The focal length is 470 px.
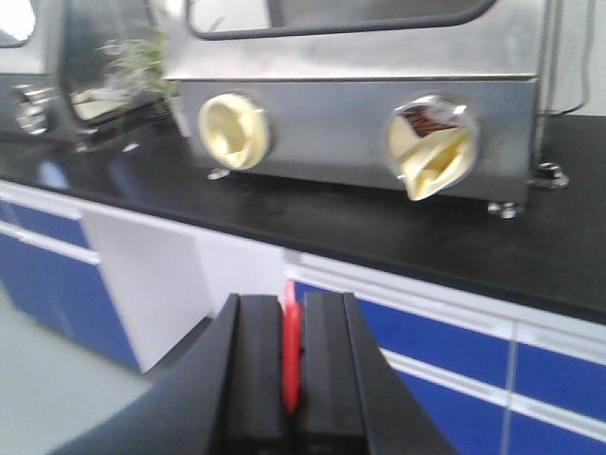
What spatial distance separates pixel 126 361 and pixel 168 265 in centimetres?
34.5

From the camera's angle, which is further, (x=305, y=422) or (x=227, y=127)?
(x=227, y=127)

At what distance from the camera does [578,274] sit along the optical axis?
636 millimetres

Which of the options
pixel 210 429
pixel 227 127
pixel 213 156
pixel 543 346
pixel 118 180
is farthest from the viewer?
pixel 118 180

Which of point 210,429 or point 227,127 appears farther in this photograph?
point 227,127

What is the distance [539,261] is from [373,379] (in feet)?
2.208

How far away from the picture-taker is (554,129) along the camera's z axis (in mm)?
1104

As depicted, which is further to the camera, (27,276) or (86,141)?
(27,276)

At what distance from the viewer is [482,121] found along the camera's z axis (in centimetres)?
71.0

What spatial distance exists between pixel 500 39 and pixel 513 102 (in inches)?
3.57

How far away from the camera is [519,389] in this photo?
0.720 m

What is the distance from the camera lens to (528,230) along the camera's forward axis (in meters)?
0.738

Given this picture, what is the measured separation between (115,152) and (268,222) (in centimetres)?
69.2

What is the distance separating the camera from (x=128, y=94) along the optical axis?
1.491 metres

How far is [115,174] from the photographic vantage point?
1193 millimetres

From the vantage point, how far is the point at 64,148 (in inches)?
56.85

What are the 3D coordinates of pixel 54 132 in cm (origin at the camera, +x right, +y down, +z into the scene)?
(-72.2, -23.0, 142.4)

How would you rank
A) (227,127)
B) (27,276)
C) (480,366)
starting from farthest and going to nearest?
(27,276)
(227,127)
(480,366)

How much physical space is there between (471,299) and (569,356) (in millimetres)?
147

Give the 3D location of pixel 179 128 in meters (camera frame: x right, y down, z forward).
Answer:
(-0.353, -0.248, 1.457)

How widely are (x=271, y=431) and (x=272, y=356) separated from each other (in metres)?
0.019

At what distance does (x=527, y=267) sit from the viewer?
660 millimetres

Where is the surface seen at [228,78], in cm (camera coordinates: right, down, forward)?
(-12.3, -24.8, 89.4)
